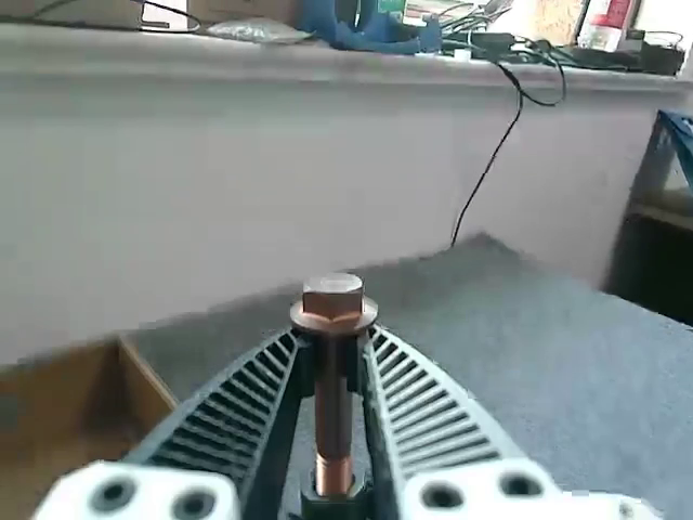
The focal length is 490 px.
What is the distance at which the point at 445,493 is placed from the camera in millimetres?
73

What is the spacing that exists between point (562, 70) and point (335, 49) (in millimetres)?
392

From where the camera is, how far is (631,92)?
0.874m

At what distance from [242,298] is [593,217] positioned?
0.765m

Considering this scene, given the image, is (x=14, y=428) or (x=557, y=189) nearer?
(x=14, y=428)

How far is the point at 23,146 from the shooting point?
0.352 meters

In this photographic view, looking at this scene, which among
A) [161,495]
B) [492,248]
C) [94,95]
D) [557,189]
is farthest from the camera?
[557,189]

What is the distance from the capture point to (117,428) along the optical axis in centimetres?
35.2

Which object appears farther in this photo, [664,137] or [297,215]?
[664,137]

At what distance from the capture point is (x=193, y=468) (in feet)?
0.269

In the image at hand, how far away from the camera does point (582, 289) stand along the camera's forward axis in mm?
631

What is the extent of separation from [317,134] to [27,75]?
25.4 centimetres

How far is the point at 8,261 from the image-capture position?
14.78 inches

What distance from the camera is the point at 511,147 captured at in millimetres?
720

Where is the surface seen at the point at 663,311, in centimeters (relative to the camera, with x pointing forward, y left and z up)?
(116.5, -75.2, -12.4)

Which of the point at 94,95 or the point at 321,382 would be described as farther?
the point at 94,95

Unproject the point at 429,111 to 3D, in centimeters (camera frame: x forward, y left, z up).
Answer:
(59.0, -10.0, 17.9)

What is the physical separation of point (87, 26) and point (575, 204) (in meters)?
0.830

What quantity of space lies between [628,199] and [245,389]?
114.2cm

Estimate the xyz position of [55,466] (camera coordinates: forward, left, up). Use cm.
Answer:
(32.0, 19.0, -13.5)

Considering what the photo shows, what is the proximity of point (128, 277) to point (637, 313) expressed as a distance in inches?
22.08

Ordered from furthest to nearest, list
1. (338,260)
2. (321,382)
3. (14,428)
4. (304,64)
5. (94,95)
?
(338,260) > (304,64) > (94,95) > (14,428) > (321,382)

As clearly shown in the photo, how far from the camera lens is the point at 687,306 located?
111.7 cm
